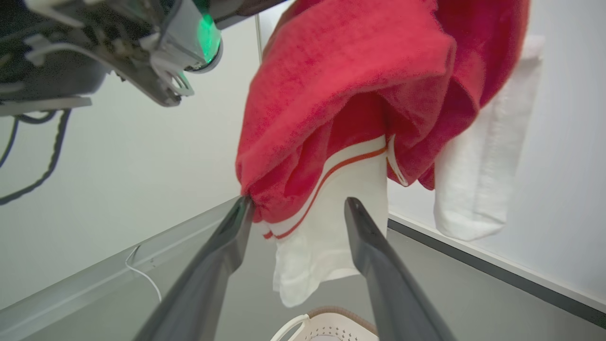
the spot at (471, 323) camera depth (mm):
521
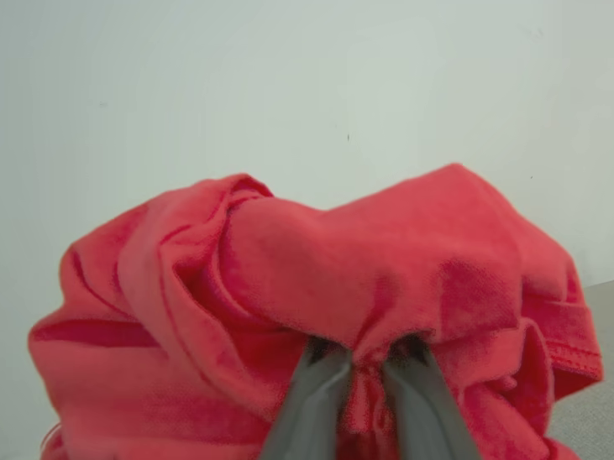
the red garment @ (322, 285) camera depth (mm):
88
